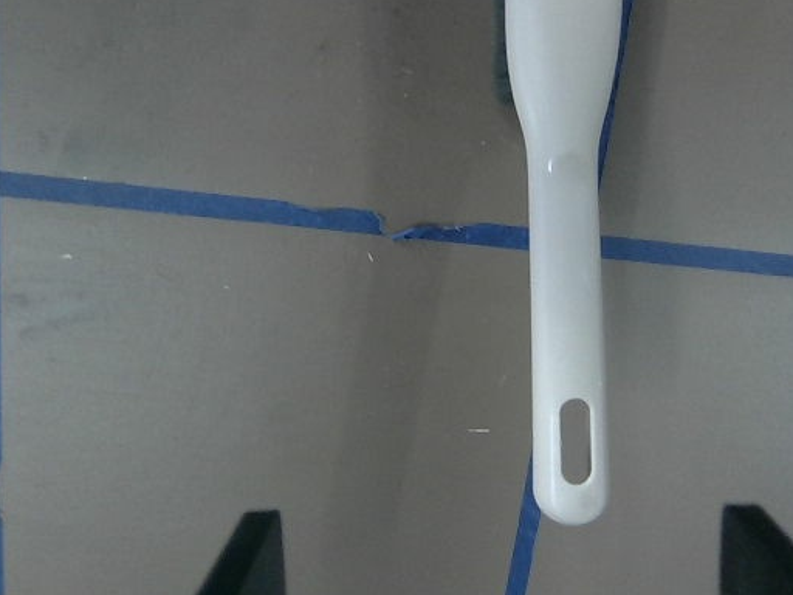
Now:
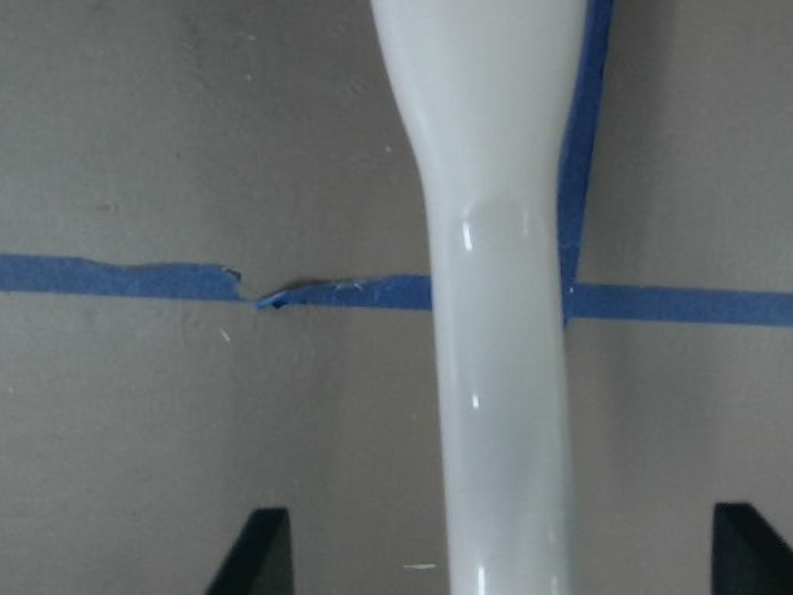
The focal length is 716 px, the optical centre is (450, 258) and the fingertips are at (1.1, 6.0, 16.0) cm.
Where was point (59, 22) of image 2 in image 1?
[298, 56]
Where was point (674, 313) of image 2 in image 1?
[653, 258]
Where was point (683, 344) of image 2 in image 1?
[659, 279]
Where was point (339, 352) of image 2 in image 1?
[441, 272]
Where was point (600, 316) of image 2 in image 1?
[607, 257]
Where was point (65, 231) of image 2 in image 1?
[281, 184]
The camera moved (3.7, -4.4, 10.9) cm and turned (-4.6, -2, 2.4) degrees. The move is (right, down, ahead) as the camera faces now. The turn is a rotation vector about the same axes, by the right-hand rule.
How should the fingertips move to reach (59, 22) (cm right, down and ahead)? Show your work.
Match in image 1: (298, 56)
Lens distortion: small
With the camera's turn undone = (298, 56) rotated by (4.6, 2, -2.4) degrees = (311, 0)
Shift in x = 311 − 59 = 252 px
Pixels from centre = 311 − 450 = -139 px
Depth = (focal length × move right − pixels from centre × move ahead) ÷ shift = (716 × 3.7 − (-139) × 10.9) ÷ 252 = (2649.2 − (-1515.1)) ÷ 252 = 4164.3 ÷ 252 = 16.5 cm
Right of the camera = (x − centre x) × depth ÷ focal length = (59 − 450) × 16.5 ÷ 716 = -9.0 cm
Down from the camera = (y − centre y) × depth ÷ focal length = (22 − 258) × 16.5 ÷ 716 = -5.4 cm
Offset = (right, down, depth) − fingertips = (-9.0, -5.4, 16.5) − (1.1, 6.0, 16.0) = (-10.1, -11.4, 0.5) cm
Between the fingers? no
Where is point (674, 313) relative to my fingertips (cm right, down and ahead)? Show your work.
Match in image 1: (653, 258)
Lens distortion: small
With the camera's turn undone = (653, 258) rotated by (4.6, 2, -2.4) degrees = (680, 191)
Shift in y = 191 − 313 = -122 px
Pixels from centre = 191 − 258 = -67 px
Depth = (focal length × move down − pixels from centre × move ahead) ÷ shift = (716 × (-4.4) − (-67) × 10.9) ÷ (-122) = (-3150.4 − (-730.3)) ÷ (-122) = -2420.1 ÷ (-122) = 19.8 cm
Right of the camera = (x − centre x) × depth ÷ focal length = (674 − 450) × 19.8 ÷ 716 = 6.2 cm
Down from the camera = (y − centre y) × depth ÷ focal length = (313 − 258) × 19.8 ÷ 716 = 1.5 cm
Offset = (right, down, depth) − fingertips = (6.2, 1.5, 19.8) − (1.1, 6.0, 16.0) = (5.1, -4.5, 3.8) cm
Between the fingers? no
